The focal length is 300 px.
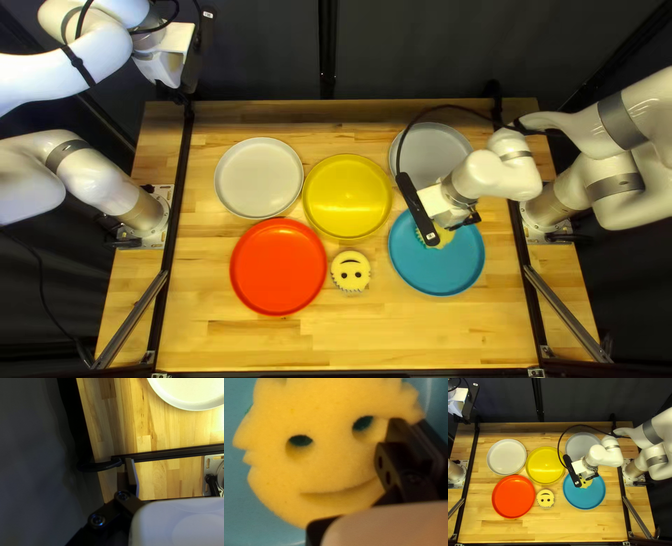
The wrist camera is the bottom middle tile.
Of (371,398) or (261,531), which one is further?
(261,531)

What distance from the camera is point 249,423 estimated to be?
0.146 m

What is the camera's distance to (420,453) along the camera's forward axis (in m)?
0.127

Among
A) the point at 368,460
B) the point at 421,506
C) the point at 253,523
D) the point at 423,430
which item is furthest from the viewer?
the point at 253,523

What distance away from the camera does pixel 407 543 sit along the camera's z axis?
7.4 centimetres

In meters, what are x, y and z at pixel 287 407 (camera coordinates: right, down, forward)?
(-0.024, -0.027, 0.144)

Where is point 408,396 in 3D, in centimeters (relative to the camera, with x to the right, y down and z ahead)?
(3.4, -3.2, 15.1)

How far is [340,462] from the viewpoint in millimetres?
162

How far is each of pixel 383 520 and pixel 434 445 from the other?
64mm

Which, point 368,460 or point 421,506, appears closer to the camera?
point 421,506

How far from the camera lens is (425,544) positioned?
0.241 ft

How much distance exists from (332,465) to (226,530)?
0.105m

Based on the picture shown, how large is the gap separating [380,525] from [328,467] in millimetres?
87

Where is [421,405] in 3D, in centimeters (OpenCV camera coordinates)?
(5.3, -3.6, 19.8)

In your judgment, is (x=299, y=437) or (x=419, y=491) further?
(x=299, y=437)

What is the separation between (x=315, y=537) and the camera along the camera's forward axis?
99mm

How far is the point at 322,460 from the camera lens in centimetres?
16.0

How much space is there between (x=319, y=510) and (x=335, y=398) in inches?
2.60

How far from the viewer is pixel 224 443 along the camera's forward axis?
0.600 ft

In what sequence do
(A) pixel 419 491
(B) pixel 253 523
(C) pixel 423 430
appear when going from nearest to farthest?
(A) pixel 419 491, (C) pixel 423 430, (B) pixel 253 523

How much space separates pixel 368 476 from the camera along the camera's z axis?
16.9 cm

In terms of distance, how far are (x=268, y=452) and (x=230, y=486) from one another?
6.2 centimetres
